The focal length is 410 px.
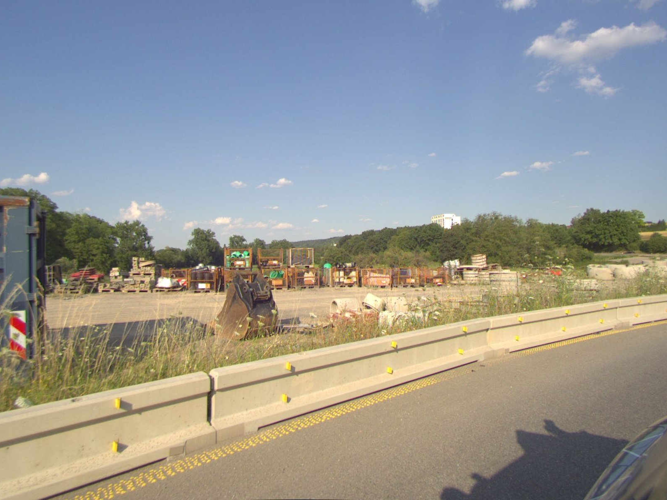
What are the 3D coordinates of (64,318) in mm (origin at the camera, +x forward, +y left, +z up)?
(10102, 6851, -1688)

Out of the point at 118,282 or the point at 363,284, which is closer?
the point at 118,282

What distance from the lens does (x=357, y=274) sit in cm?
2083

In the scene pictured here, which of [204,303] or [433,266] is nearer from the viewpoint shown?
[204,303]

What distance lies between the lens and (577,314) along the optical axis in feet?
23.3

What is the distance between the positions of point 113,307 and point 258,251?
30.6 feet

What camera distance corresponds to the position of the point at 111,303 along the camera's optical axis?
13703 millimetres

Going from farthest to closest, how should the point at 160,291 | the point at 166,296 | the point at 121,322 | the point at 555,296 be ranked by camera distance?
the point at 160,291 > the point at 166,296 > the point at 121,322 > the point at 555,296

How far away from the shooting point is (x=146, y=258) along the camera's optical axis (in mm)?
19803

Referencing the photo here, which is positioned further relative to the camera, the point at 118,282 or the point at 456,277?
the point at 456,277

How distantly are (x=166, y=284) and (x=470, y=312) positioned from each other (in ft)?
47.3

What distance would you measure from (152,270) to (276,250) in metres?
6.07

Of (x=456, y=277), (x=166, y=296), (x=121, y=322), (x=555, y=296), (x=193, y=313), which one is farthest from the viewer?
(x=456, y=277)

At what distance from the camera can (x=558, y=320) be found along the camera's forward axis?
22.4 feet

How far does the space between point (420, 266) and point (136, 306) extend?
45.7 ft

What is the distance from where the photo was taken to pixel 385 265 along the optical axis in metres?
23.3

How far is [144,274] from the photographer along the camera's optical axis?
19448 millimetres

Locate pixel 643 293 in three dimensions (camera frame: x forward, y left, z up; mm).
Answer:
(10136, -7140, -967)

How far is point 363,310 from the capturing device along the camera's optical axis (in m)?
9.12

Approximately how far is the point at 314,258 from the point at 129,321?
12202 mm

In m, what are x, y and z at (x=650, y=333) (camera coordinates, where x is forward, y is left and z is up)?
(7.37, -5.30, -1.35)

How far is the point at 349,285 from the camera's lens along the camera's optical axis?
70.8ft

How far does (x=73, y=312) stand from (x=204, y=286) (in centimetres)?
724
